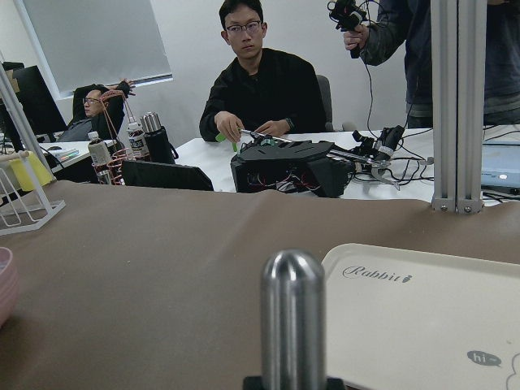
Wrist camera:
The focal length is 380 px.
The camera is 33 cm above the tabletop.
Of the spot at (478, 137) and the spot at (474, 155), the spot at (478, 137) is higher.
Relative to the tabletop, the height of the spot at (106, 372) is 0 cm.
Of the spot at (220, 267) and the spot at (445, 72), the spot at (220, 267) is lower.
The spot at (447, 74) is 21 cm above the tabletop.
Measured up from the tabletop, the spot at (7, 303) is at 5 cm.
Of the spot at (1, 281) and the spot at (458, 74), the spot at (458, 74) is higher.
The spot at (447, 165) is 8 cm above the tabletop.
